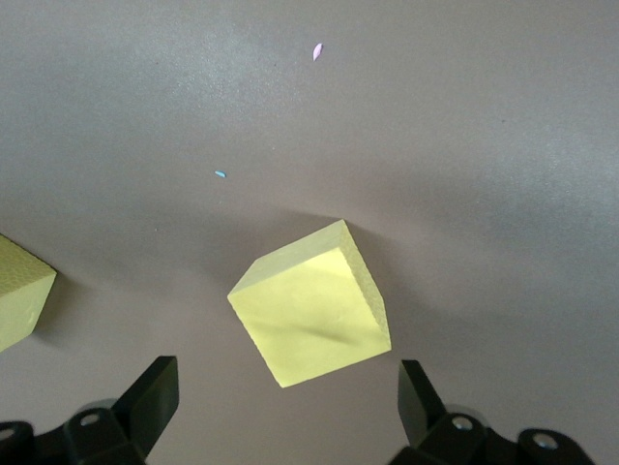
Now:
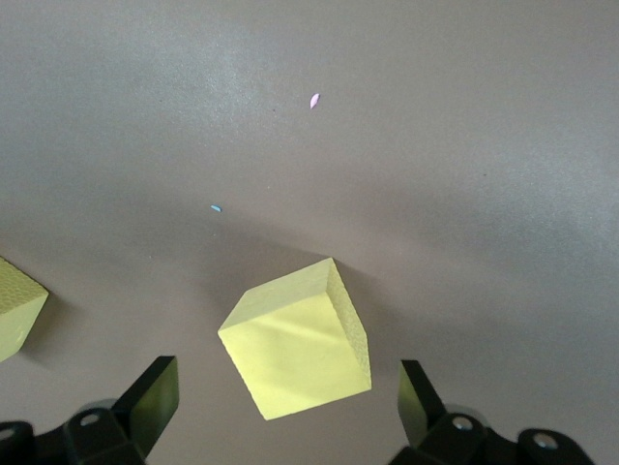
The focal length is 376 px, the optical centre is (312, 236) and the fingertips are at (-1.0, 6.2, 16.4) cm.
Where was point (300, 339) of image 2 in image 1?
[314, 301]
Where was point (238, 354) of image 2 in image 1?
[249, 319]
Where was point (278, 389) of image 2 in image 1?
[292, 355]
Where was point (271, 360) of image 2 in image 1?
[284, 325]
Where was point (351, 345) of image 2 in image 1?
[368, 306]
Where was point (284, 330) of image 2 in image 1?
[297, 292]
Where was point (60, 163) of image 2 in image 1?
[59, 135]
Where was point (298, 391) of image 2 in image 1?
[314, 356]
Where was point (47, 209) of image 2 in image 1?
[49, 186]
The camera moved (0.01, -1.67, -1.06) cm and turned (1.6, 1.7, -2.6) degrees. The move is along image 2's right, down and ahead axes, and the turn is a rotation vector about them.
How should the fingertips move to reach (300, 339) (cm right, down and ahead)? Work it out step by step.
In image 1: (314, 301)
Lens distortion: small
Corrected for the turn = (314, 301) rotated by (-1.6, -1.7, 2.6) degrees = (300, 312)
Disparity in y = 312 − 339 = -27 px
Pixels from centre = 312 − 236 = 76 px
Depth = (focal length × move down − pixels from centre × move ahead) ÷ disparity = (376 × (-1.67) − 76 × (-1.06)) ÷ (-27) = (-627.92 − (-80.56)) ÷ (-27) = -547.36 ÷ (-27) = 20.3 cm
Right of the camera = (x − centre x) × depth ÷ focal length = (300 − 312) × 20.3 ÷ 376 = -0.6 cm
Down from the camera = (y − centre y) × depth ÷ focal length = (339 − 236) × 20.3 ÷ 376 = 5.6 cm
From the fingertips = (right, down, depth) − fingertips = (-0.6, 5.6, 20.3) − (-1.0, 6.2, 16.4) = (0.4, -0.6, 3.9) cm
Between the fingers? no
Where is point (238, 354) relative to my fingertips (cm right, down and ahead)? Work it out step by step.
In image 1: (249, 319)
Lens distortion: small
Corrected for the turn = (249, 319) rotated by (-1.6, -1.7, 2.6) degrees = (233, 327)
Disparity in y = 327 − 354 = -27 px
Pixels from centre = 327 − 236 = 91 px
Depth = (focal length × move down − pixels from centre × move ahead) ÷ disparity = (376 × (-1.67) − 91 × (-1.06)) ÷ (-27) = (-627.92 − (-96.46)) ÷ (-27) = -531.46 ÷ (-27) = 19.7 cm
Right of the camera = (x − centre x) × depth ÷ focal length = (238 − 312) × 19.7 ÷ 376 = -3.9 cm
Down from the camera = (y − centre y) × depth ÷ focal length = (354 − 236) × 19.7 ÷ 376 = 6.2 cm
From the fingertips = (right, down, depth) − fingertips = (-3.9, 6.2, 19.7) − (-1.0, 6.2, 16.4) = (-2.9, 0.0, 3.3) cm
Between the fingers? no
